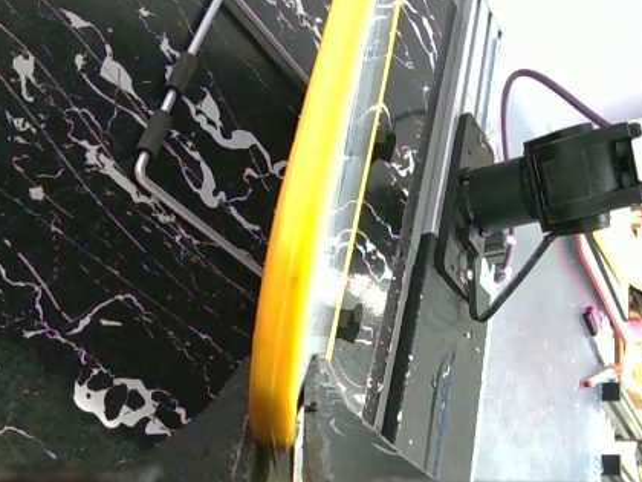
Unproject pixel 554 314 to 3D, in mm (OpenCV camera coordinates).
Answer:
(293, 93, 760)

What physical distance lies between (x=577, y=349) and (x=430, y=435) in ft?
1.406

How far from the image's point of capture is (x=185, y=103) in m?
0.334

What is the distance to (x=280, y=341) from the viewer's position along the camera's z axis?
0.077 meters

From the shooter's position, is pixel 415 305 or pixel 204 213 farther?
pixel 415 305

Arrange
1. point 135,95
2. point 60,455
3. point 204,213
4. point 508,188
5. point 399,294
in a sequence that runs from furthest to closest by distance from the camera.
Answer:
1. point 508,188
2. point 399,294
3. point 204,213
4. point 135,95
5. point 60,455

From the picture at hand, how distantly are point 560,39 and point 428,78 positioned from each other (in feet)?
0.950

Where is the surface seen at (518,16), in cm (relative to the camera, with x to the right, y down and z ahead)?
(23.9, -27.1, 76.1)

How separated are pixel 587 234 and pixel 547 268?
0.174 meters

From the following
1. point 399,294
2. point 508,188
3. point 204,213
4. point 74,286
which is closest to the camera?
point 74,286

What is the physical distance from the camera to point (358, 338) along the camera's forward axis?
1.370 feet

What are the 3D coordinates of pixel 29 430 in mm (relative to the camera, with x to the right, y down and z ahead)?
(-117, 76, 227)

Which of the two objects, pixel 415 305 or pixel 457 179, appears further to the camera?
pixel 457 179

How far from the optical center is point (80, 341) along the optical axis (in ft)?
0.831

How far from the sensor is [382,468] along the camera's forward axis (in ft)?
0.268

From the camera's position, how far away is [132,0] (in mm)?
318

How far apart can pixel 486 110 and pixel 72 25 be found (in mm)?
503

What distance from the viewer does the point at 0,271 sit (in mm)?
233

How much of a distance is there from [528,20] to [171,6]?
56.0cm

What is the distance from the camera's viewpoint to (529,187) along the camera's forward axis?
529 mm

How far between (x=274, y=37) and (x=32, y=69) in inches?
7.26

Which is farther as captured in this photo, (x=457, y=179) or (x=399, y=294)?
(x=457, y=179)

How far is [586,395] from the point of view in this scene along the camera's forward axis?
81.2cm
